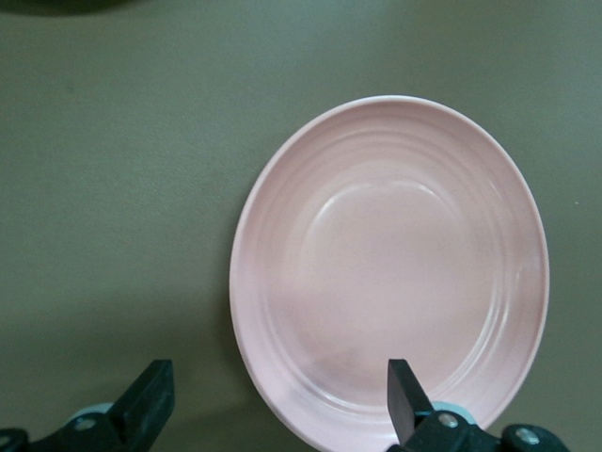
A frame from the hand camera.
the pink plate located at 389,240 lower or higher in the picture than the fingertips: Higher.
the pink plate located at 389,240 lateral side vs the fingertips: Right.
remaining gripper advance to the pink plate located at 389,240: 6.2cm.
